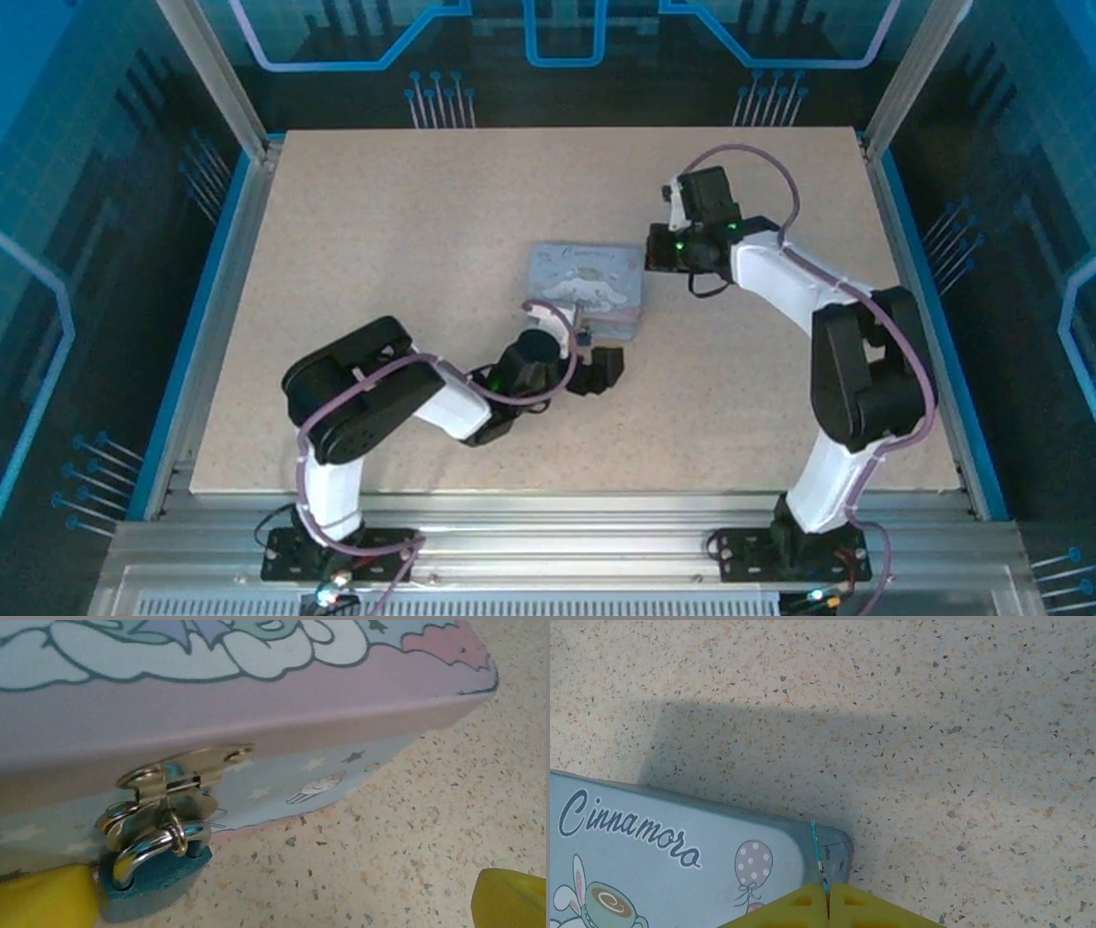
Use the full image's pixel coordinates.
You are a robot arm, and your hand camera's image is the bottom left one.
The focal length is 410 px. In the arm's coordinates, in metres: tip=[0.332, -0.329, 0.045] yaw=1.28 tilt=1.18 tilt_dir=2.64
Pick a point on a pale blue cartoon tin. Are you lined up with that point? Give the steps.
Pale blue cartoon tin: at (257, 622)
Going straight down, the gripper lands at: (230, 922)
Offset right in the image ≈ -0.026 m (measured in the arm's xy plane; from this camera angle, the point appears right of the landing spot)
Offset up in the image ≈ 0.032 m
Image right, in the arm's axes = (cos(yaw), sin(yaw)) = (cos(1.28), sin(1.28)) = (0.287, 0.958)
Image up, in the arm's axes = (-sin(yaw), cos(yaw)) = (-0.958, 0.287)
Move = offset right · image right + offset up · image up = -0.026 · (0.287, 0.958) + 0.032 · (-0.958, 0.287) = (-0.038, -0.016) m
Goal = tip + move = (0.332, -0.329) + (-0.038, -0.016) = (0.294, -0.345) m
Distance to move = √((-0.038)² + (-0.016)²) = 0.041 m
Lined up (within 0.02 m)? 0.041 ≥ 0.02, so no
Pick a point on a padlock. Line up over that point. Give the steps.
Padlock: at (150, 877)
Going straight down, the gripper lands at: (230, 922)
Offset right in the image ≈ -0.029 m
Offset up in the image ≈ 0.000 m
Image right, in the arm's axes = (cos(yaw), sin(yaw)) = (cos(1.28), sin(1.28)) = (0.287, 0.958)
Image up, in the arm's axes = (-sin(yaw), cos(yaw)) = (-0.958, 0.287)
Move = offset right · image right + offset up · image up = -0.029 · (0.287, 0.958) + 0.000 · (-0.958, 0.287) = (-0.008, -0.028) m
Goal = tip + move = (0.332, -0.329) + (-0.008, -0.028) = (0.324, -0.357) m
Distance to move = √((-0.008)² + (-0.028)²) = 0.029 m
Lined up before the move (within 0.02 m)? 0.029 ≥ 0.02, so no
